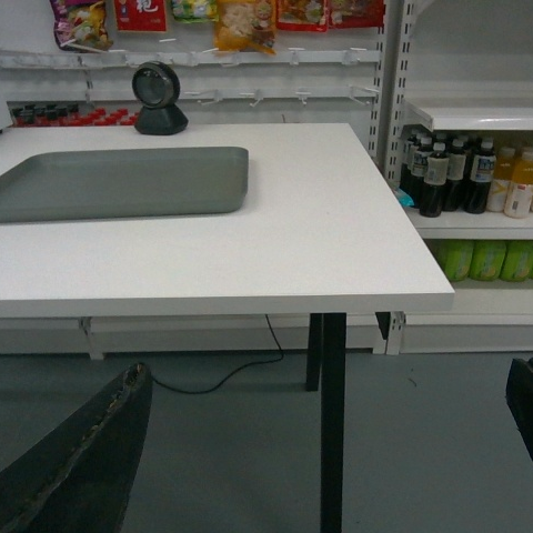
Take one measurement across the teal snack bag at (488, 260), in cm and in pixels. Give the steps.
Actual size: about 10.1 cm
Edge pixels: (472, 257), (502, 263)
Size in pixels = sqrt((502 - 472)^2 + (263 - 257)^2) = 31 px
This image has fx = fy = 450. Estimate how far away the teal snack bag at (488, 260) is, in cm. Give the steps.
Distance = focal length * actual size / size in pixels = 450 * 10.1 / 31 = 146.6 cm
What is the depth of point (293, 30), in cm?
127.9
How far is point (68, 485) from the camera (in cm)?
6.7
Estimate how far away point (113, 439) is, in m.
0.080
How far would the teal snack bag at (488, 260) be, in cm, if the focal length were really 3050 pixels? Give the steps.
Distance = focal length * actual size / size in pixels = 3050 * 10.1 / 31 = 993.7 cm
